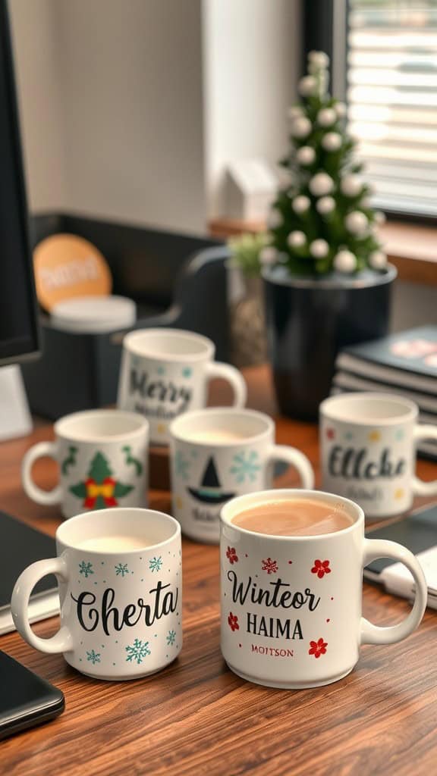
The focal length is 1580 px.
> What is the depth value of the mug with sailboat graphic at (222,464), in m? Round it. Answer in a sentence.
The range from the camera to the mug with sailboat graphic at (222,464) is 1.24 m.
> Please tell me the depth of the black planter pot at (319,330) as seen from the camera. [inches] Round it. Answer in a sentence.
In this image, the depth of the black planter pot at (319,330) is roughly 59 in.
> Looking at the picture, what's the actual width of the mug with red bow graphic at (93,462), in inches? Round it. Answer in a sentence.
From the image, the width of the mug with red bow graphic at (93,462) is estimated at 4 in.
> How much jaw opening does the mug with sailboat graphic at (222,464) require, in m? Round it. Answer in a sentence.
The width of the mug with sailboat graphic at (222,464) is 0.10 m.
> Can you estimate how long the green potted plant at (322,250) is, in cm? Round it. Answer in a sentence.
Measured end to end, the green potted plant at (322,250) is approximately 35 cm.
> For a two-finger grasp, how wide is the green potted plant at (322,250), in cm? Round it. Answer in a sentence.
The breadth of the green potted plant at (322,250) is about 12 cm.
